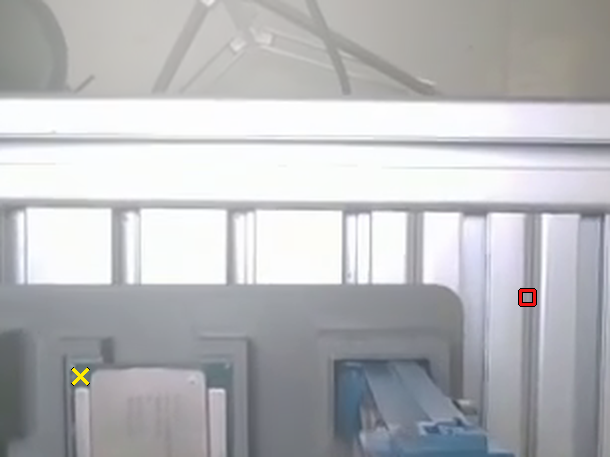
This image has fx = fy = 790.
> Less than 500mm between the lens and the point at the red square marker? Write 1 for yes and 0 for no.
1
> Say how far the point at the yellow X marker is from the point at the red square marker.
151mm
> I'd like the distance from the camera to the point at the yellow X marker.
255mm
